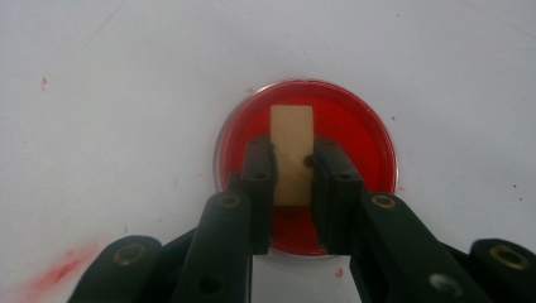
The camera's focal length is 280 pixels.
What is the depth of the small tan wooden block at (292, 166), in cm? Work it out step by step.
Real size ≈ 3.5 cm
Endpoints: (292, 105), (292, 206)
Apparent size = 206 − 105 = 101 px
Distance from the camera = focal length × real size ÷ apparent size = 280 × 3.5 ÷ 101 = 9.7 cm
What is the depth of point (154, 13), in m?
0.146
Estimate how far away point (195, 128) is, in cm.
13.3
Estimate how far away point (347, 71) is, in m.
0.145
